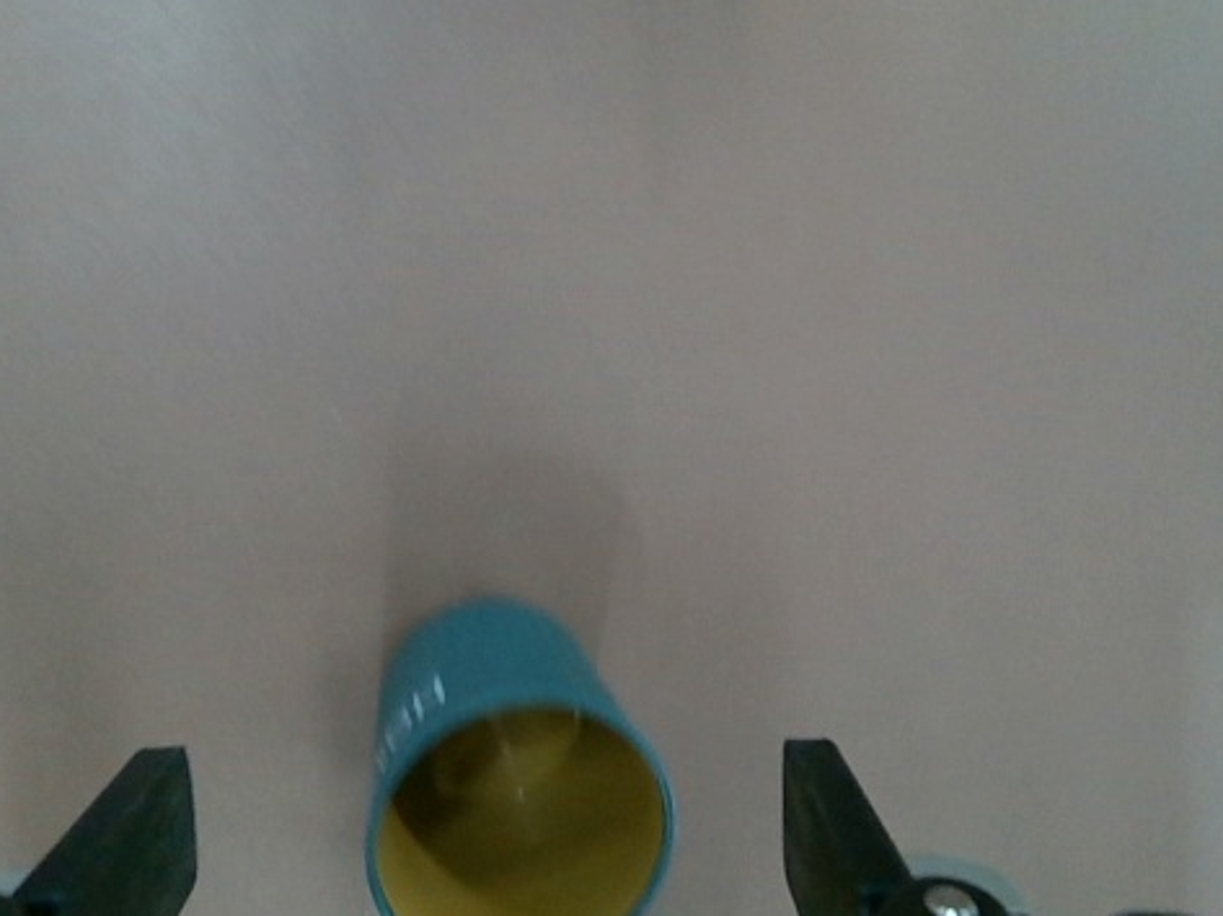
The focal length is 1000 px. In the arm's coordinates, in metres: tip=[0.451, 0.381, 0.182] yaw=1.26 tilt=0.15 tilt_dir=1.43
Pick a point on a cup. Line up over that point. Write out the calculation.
Cup: at (477, 780)
Going straight down, the gripper lands at: (441, 522)
Offset right in the image ≈ 0.009 m
Offset up in the image ≈ -0.086 m
Image right, in the arm's axes = (cos(yaw), sin(yaw)) = (cos(1.26), sin(1.26)) = (0.306, 0.952)
Image up, in the arm's axes = (-sin(yaw), cos(yaw)) = (-0.952, 0.306)
Move = offset right * image right + offset up * image up = 0.009 * (0.306, 0.952) + (-0.086) * (-0.952, 0.306) = (0.085, -0.018) m
Target = tip + move = (0.451, 0.381) + (0.085, -0.018) = (0.536, 0.363) m
Length of the move = sqrt(0.085^2 + (-0.018)^2) = 0.087 m
Lined up already (within 0.02 m)? 0.087 >= 0.02, so no
